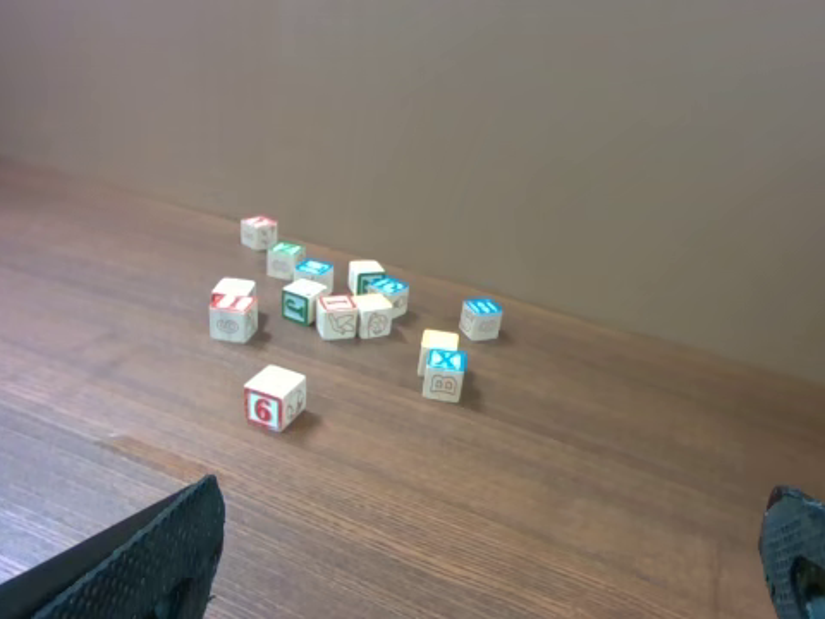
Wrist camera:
end effector lateral offset to the white digit cube at (447, 361) (millimeters; positive means right)	-38
jaw tips to the white digit cube at (447, 361) forward along the approach axis (millimeters)	313
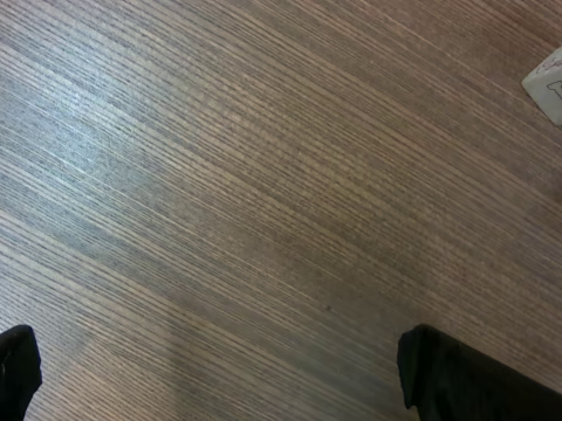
end effector lateral offset to the white cube at (561, 83) (millimeters; use signs: + is right)	157
jaw tips to the white cube at (561, 83) forward along the approach axis (millimeters)	114
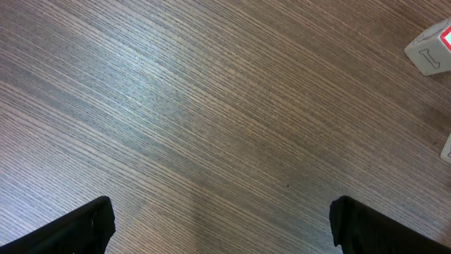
end effector lateral offset to the white cube at (428, 51) (millimeters; positive means right)	158
jaw tips to the white cube at (428, 51) forward along the approach axis (millimeters)	114
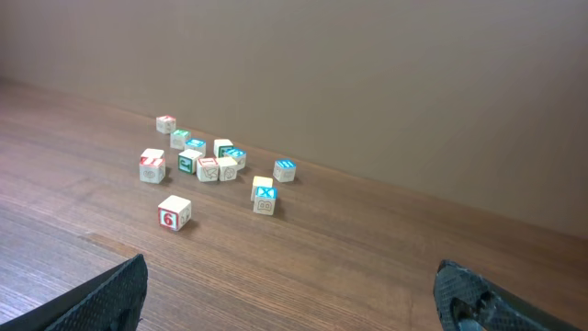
end effector lateral offset to the white digit cube at (266, 193) (millimeters; positive means right)	-38
jaw tips to the white digit cube at (266, 193) forward along the approach axis (millimeters)	312
